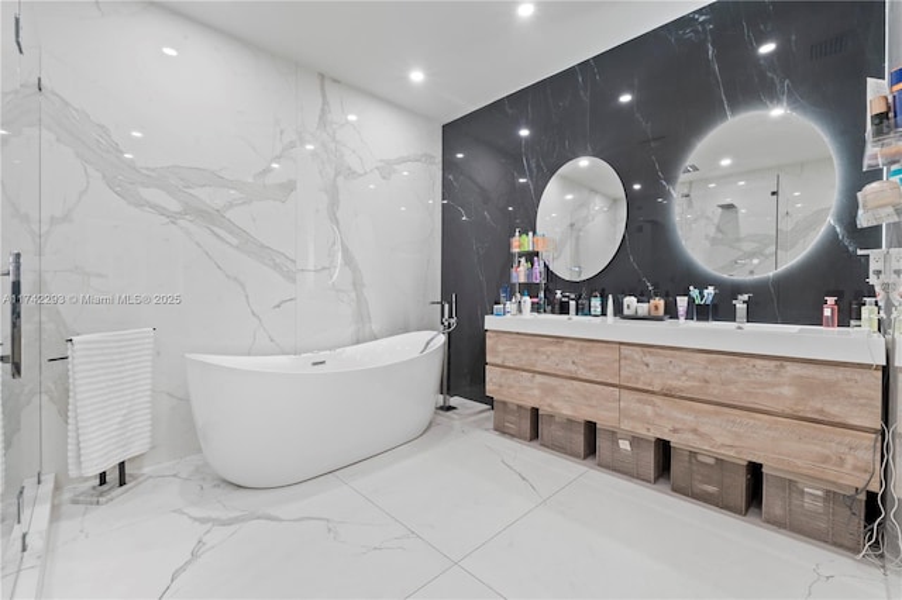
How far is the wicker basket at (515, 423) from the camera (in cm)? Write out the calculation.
Endpoints: (492, 420), (538, 420)
Physical size ≈ 31.6 cm
Size in pixels = 538 - 492 = 46 px
Focal length ≈ 390 px
Distance from the camera = focal length · physical size / size in pixels = 390 · 31.6 / 46 = 267.9 cm
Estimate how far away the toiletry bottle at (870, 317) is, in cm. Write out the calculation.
Endpoints: (870, 297), (870, 331)
Physical size ≈ 14.5 cm
Size in pixels = 331 - 297 = 34 px
Distance from the camera = focal length · physical size / size in pixels = 390 · 14.5 / 34 = 166.3 cm
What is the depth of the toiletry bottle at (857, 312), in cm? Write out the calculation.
Endpoints: (857, 299), (855, 327)
Physical size ≈ 12.9 cm
Size in pixels = √((857 - 855)² + (327 - 299)²) = 28 px
Distance from the camera = focal length · physical size / size in pixels = 390 · 12.9 / 28 = 179.7 cm
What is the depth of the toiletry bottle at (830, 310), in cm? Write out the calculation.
Endpoints: (830, 296), (829, 327)
Physical size ≈ 14.9 cm
Size in pixels = √((830 - 829)² + (327 - 296)²) = 31 px
Distance from the camera = focal length · physical size / size in pixels = 390 · 14.9 / 31 = 187.5 cm
